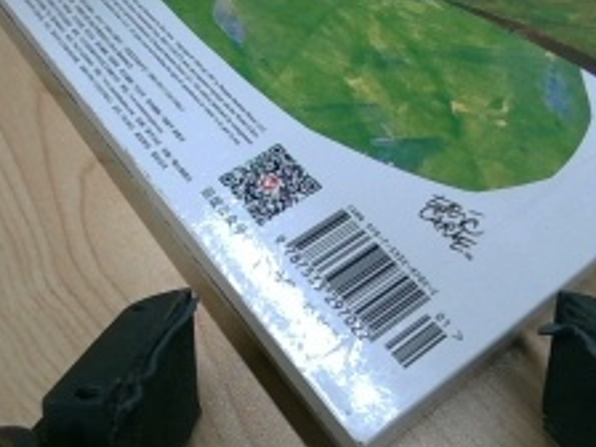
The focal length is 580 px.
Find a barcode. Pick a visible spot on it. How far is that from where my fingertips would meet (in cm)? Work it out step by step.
Where the fingertips would meet: pixel (368, 326), depth ≈ 11.2 cm
Barcode: pixel (341, 259), depth ≈ 9.2 cm
Forward = object depth − fingertip depth = 9.2 − 11.2 = -2.0 cm
Right of the fingertips ≈ -0.6 cm
Down from the fingertips ≈ -1.2 cm
Straight-line distance = √(forward² + right² + down²) = √((-2.0)² + (-0.6)² + (-1.2)²) = 2.4 cm
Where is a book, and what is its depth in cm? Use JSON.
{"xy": [400, 139], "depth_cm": 10.3}
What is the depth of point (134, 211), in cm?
12.5
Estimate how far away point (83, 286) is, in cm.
11.6
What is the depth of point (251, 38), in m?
0.128
